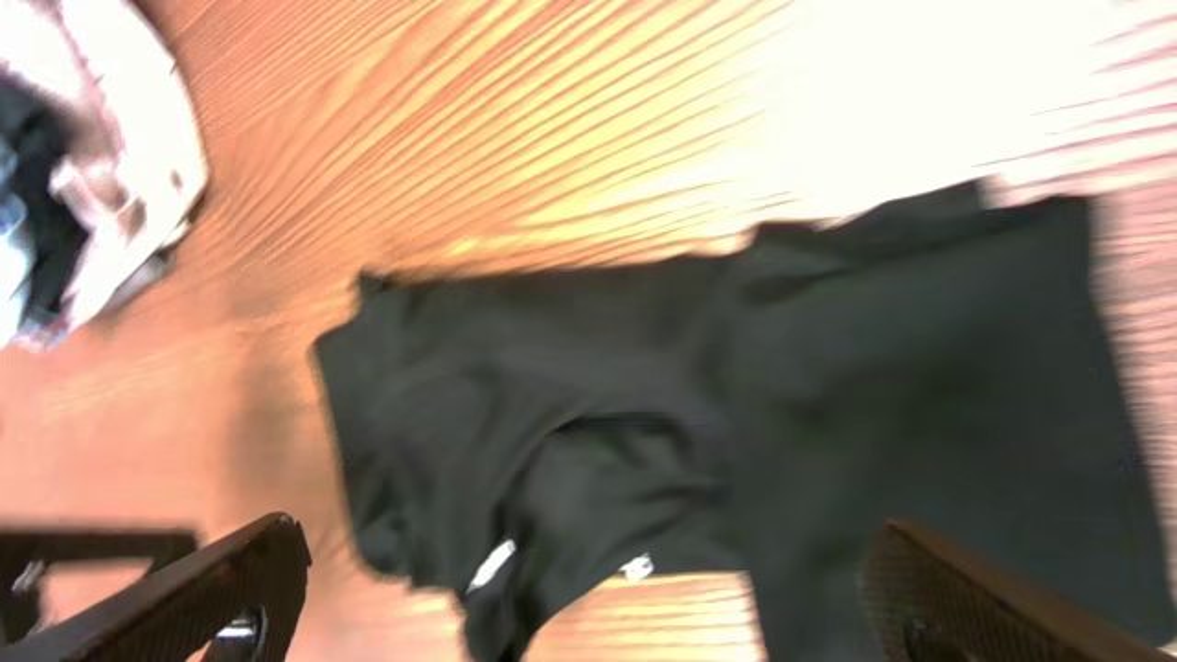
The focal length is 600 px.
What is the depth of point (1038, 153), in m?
0.193
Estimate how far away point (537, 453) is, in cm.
27.0
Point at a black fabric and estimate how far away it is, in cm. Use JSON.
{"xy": [688, 410], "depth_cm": 24.3}
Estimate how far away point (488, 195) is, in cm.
31.0
